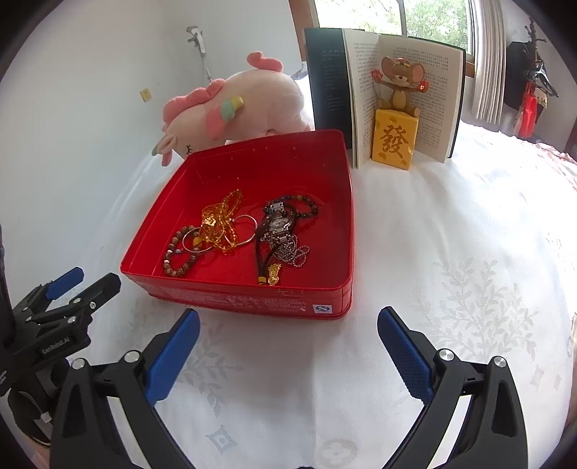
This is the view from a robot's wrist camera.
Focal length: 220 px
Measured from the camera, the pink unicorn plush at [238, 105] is 0.306 m away.
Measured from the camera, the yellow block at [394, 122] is 0.256 m away.
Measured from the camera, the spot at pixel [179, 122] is 0.322 m away.
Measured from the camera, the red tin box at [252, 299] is 0.175 m away.
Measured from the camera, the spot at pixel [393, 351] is 0.087 m away.
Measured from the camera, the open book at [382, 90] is 0.244 m away.
